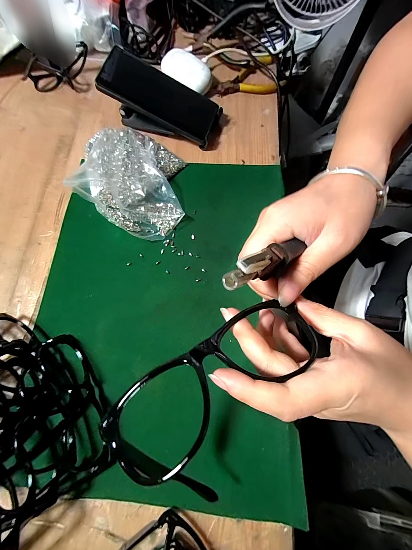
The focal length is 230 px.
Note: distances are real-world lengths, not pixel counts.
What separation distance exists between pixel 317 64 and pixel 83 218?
131.8 centimetres

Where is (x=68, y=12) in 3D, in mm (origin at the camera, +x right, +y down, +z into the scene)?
(-236, -450, 389)

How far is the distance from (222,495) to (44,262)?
348 mm

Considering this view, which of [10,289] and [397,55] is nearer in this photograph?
[397,55]

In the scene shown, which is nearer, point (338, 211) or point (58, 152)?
point (338, 211)

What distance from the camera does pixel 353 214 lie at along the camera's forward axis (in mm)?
144

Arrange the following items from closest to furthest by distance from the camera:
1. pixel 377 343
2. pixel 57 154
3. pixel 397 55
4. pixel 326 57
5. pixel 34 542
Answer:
pixel 377 343
pixel 397 55
pixel 34 542
pixel 57 154
pixel 326 57

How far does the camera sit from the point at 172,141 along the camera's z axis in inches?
14.27

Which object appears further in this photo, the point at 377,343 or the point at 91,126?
the point at 91,126

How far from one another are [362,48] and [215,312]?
1341 mm

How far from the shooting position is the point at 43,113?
1.294 feet

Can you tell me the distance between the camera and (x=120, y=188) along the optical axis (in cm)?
32.0

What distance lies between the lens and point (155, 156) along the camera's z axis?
327 millimetres

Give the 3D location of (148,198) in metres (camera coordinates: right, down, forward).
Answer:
(-0.081, -0.108, 0.321)

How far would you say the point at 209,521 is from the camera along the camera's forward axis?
22.5 cm

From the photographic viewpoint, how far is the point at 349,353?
12.9 centimetres

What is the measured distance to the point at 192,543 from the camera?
0.713 ft

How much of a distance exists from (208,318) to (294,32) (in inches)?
20.60

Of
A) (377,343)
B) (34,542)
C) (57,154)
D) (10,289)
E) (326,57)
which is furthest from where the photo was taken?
(326,57)

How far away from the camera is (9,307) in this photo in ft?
0.969

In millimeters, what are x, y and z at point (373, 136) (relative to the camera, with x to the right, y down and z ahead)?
(126, -104, 171)

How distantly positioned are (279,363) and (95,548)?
0.275 m

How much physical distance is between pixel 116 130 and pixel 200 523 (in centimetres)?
48.1
